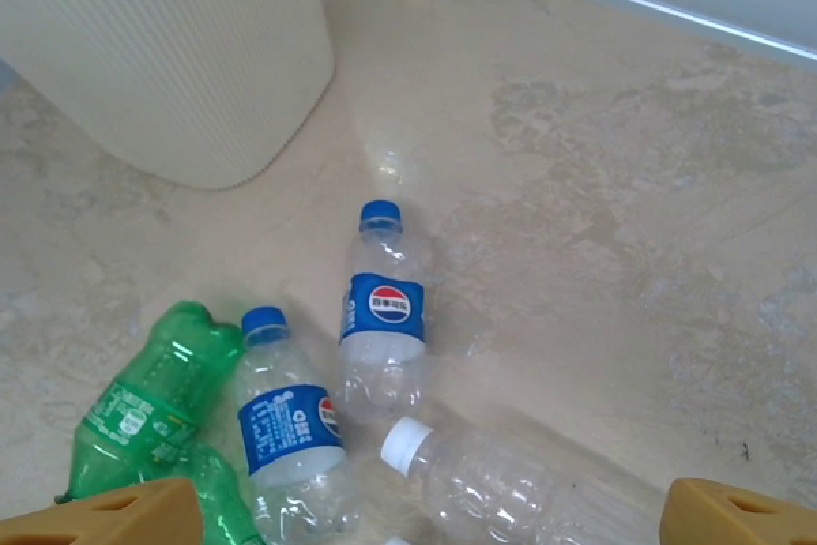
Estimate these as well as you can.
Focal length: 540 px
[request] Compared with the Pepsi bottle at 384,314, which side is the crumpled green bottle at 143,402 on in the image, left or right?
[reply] left
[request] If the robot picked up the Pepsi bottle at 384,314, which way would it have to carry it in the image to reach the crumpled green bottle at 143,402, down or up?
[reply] down
